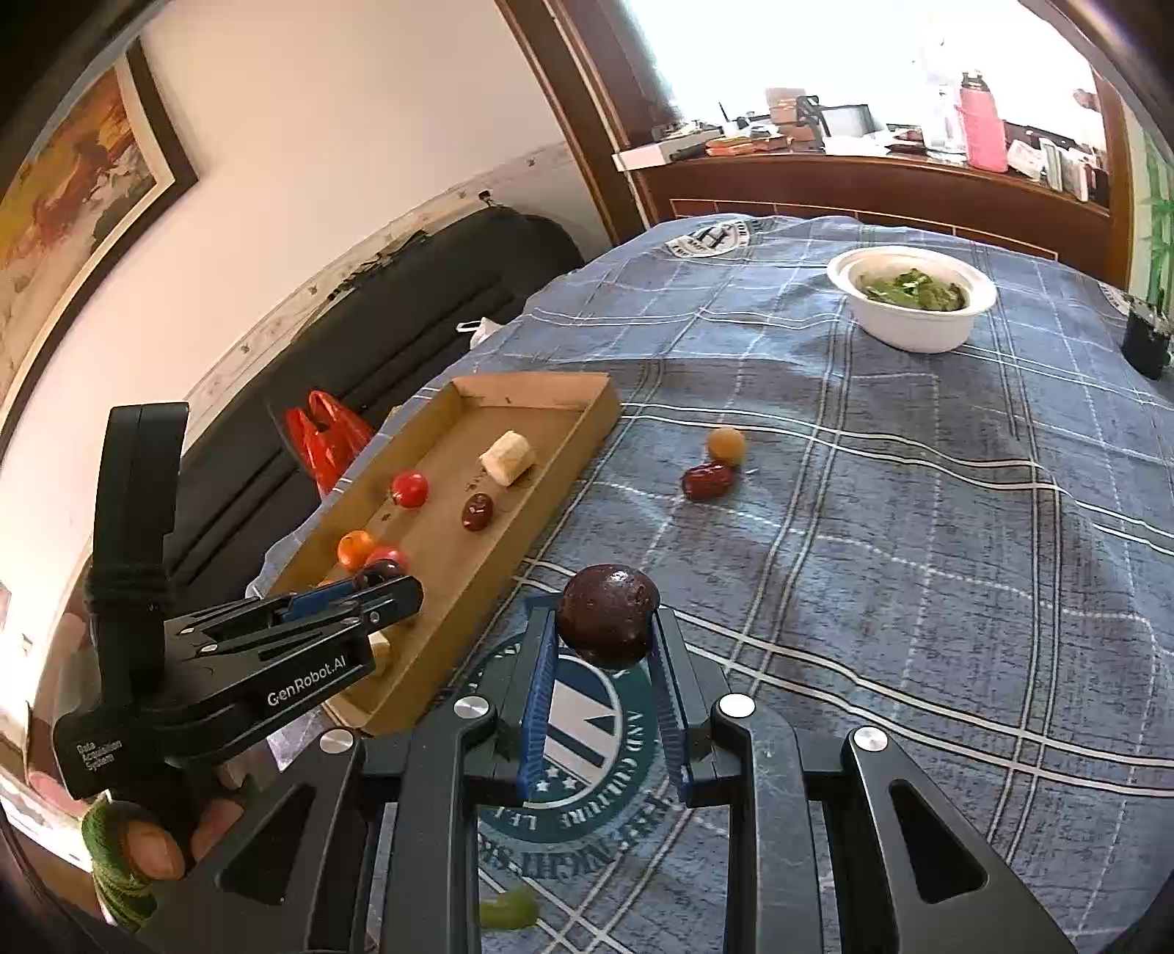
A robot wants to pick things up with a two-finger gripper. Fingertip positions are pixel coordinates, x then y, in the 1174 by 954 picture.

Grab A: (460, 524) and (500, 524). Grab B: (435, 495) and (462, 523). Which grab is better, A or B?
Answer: A

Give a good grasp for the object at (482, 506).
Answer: [[459, 524], [504, 519]]

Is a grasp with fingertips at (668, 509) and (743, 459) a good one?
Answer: No

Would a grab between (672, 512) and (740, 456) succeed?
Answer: No

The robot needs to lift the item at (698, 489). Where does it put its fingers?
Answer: [[658, 500], [757, 470]]

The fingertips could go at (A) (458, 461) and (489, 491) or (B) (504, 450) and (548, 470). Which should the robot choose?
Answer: B

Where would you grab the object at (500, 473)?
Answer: [[477, 479], [553, 458]]

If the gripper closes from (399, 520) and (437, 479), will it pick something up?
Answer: Yes

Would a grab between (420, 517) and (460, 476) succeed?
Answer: No

